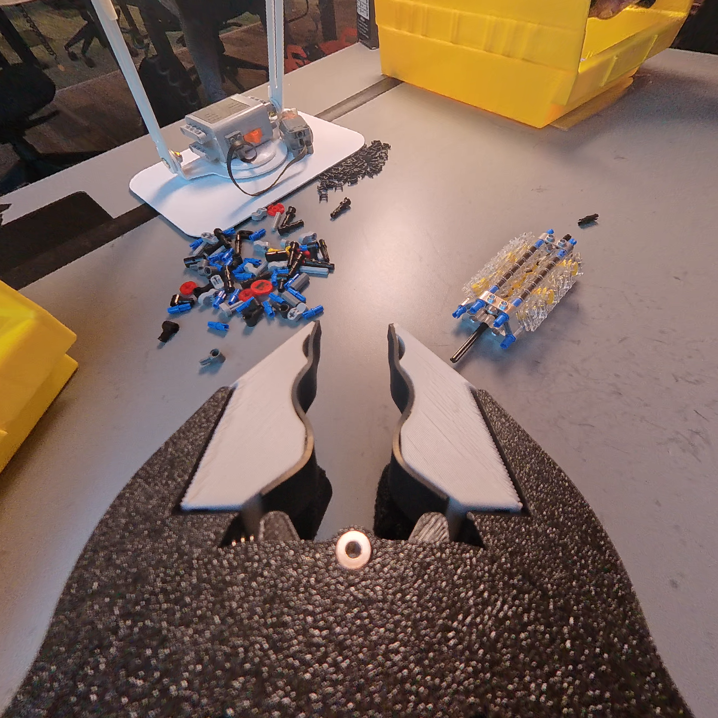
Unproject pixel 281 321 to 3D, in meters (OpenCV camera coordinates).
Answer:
(-0.056, -0.027, 0.218)

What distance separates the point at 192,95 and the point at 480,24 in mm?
1551

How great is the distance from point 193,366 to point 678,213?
1.305 feet

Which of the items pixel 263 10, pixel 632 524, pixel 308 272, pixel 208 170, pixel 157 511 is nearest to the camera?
pixel 157 511

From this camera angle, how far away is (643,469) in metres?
0.153

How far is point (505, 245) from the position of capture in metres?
0.221

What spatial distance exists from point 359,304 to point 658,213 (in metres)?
0.263

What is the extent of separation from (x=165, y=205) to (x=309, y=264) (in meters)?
0.178

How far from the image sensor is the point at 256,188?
0.301 meters

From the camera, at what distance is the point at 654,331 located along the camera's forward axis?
193 millimetres

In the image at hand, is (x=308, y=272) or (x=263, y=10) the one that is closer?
(x=308, y=272)

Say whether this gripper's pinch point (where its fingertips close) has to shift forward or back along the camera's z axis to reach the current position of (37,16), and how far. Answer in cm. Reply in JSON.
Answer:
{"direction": "forward", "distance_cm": 279.6}

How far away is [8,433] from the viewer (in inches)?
6.50

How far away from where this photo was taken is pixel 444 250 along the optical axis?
0.245 meters

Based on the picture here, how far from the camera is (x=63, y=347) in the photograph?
0.179m

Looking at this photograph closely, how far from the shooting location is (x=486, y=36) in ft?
1.020

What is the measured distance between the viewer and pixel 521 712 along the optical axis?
1.45 inches

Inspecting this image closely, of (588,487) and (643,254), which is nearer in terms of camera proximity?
(588,487)

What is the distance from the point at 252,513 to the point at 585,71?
436 mm

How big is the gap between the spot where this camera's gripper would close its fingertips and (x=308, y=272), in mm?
111

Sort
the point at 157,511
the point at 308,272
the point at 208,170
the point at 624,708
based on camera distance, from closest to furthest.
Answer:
the point at 624,708
the point at 157,511
the point at 308,272
the point at 208,170

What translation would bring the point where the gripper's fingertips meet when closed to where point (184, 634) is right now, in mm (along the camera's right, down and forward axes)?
(-25, 53, -110)

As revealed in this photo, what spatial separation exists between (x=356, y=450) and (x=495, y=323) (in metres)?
0.110

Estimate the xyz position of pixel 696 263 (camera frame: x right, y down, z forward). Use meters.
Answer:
(0.246, -0.070, 0.220)

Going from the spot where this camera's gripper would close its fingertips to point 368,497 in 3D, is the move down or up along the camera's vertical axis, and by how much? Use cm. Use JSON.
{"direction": "down", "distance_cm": 8.6}

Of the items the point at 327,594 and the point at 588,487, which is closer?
the point at 327,594

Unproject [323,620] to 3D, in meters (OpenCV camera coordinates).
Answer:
(-0.005, 0.038, 0.044)
